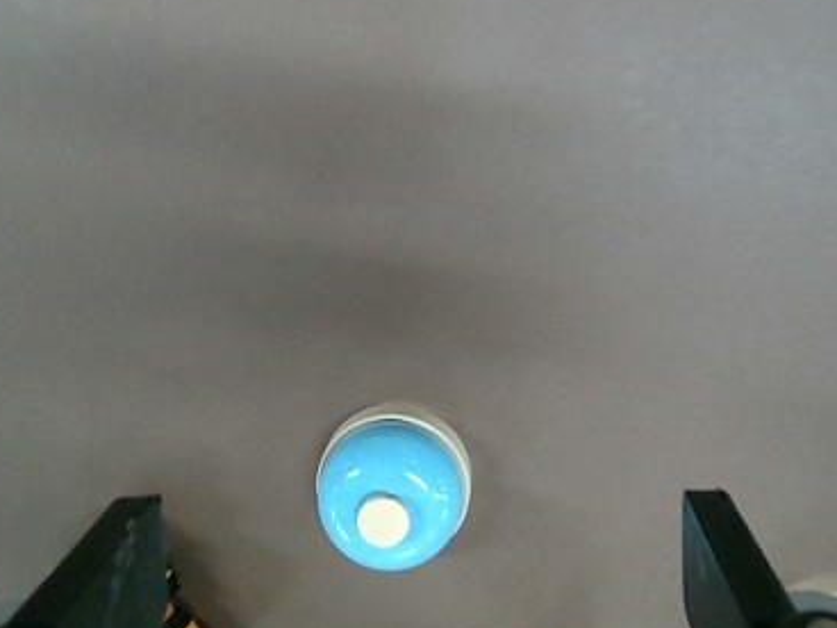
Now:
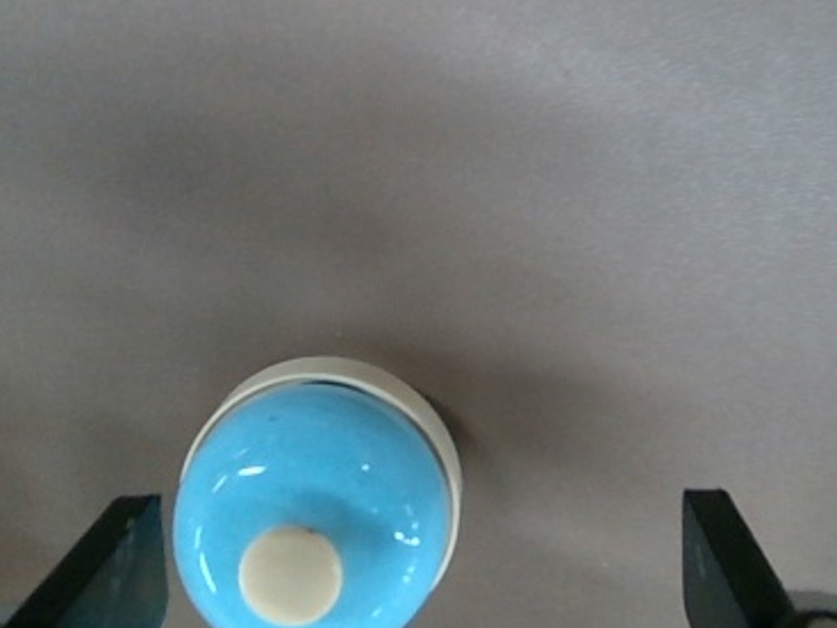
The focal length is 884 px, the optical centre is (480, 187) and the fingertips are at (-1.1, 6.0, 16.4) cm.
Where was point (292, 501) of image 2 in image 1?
[377, 487]
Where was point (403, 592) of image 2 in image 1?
[443, 523]
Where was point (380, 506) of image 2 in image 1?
[424, 483]
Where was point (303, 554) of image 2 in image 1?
[387, 509]
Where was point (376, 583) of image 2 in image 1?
[428, 520]
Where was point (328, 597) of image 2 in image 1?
[403, 529]
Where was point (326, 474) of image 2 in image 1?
[392, 471]
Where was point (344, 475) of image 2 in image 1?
[402, 470]
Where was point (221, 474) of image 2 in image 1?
[339, 477]
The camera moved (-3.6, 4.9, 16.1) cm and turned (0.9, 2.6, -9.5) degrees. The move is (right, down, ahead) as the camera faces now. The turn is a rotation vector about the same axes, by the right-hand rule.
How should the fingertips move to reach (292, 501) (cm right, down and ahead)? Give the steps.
Match in image 1: (377, 487)
Lens distortion: small, but there's too little parallax to triangulate reliably
Depth: about 17.2 cm
Right of the camera = (x - centre x) * depth / focal length = (292 - 480) * 17.2 / 884 = -3.7 cm
Down from the camera = (y - centre y) * depth / focal length = (501 - 187) * 17.2 / 884 = 6.1 cm
From the fingertips = (right, down, depth) - fingertips = (-3.7, 6.1, 17.2) - (-1.1, 6.0, 16.4) = (-2.6, 0.1, 0.8) cm
Would closing now pinch that exact spot? maybe
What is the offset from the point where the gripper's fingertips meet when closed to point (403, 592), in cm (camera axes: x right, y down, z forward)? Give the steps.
Match in image 1: (443, 523)
Lens distortion: small
Corrected for the turn = (443, 523) rotated by (-0.9, -2.6, 9.5) degrees = (346, 526)
Disparity in y = 526 - 592 = -66 px
Pixels from centre = 526 - 187 = 339 px
Depth = (focal length * move down - pixels from centre * move ahead) / disparity = (884 * 4.9 - 339 * 16.1) / (-66) = (4331.6 - 5457.9) / (-66) = -1126.3 / (-66) = 17.1 cm
Right of the camera = (x - centre x) * depth / focal length = (403 - 480) * 17.1 / 884 = -1.5 cm
Down from the camera = (y - centre y) * depth / focal length = (592 - 187) * 17.1 / 884 = 7.8 cm
From the fingertips = (right, down, depth) - fingertips = (-1.5, 7.8, 17.1) - (-1.1, 6.0, 16.4) = (-0.4, 1.8, 0.7) cm
Would closing now pinch that exact spot? no
